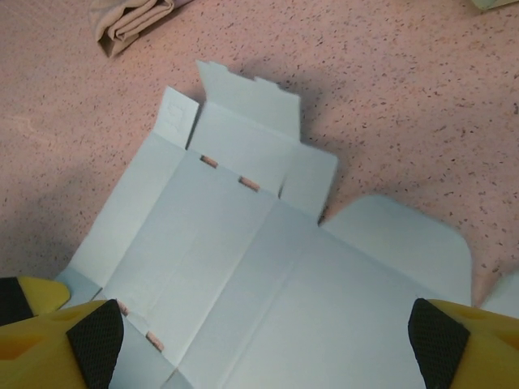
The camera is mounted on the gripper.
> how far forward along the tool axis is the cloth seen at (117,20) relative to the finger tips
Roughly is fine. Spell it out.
thirty-one centimetres
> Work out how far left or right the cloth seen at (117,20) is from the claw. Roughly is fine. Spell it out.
fifteen centimetres left
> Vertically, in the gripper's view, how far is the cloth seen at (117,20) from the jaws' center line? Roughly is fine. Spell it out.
nine centimetres up
